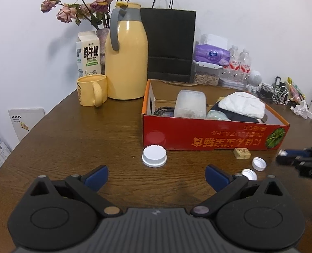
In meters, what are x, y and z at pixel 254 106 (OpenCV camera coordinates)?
(0.225, -0.046, 0.297)

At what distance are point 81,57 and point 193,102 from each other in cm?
41.7

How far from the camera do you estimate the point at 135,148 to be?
0.904 feet

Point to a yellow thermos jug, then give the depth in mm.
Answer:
(127, 53), 396 mm

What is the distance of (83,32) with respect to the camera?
43.3cm

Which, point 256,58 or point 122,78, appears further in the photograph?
point 256,58

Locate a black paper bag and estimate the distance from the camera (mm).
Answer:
(170, 43), 508 mm

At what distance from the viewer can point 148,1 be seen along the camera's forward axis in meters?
0.496

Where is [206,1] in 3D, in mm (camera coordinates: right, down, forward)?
(224, -560, 483)

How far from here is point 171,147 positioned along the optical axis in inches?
10.58

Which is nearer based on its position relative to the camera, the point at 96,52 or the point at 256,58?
the point at 96,52

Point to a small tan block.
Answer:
[241, 153]

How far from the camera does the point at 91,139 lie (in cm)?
29.0

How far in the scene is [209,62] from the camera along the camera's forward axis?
1.686ft

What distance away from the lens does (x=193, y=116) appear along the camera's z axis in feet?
0.966

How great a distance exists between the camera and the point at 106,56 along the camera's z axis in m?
0.415

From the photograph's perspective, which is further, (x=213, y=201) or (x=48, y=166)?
(x=48, y=166)

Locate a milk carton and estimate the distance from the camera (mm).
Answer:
(88, 55), 462 mm

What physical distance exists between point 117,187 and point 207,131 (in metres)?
0.169

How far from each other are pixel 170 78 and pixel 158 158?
41.6cm

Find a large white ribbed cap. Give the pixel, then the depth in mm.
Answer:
(154, 155), 239 mm

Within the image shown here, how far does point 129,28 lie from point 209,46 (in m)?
0.311

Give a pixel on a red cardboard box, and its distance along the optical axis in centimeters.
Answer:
[215, 135], 25.3 centimeters
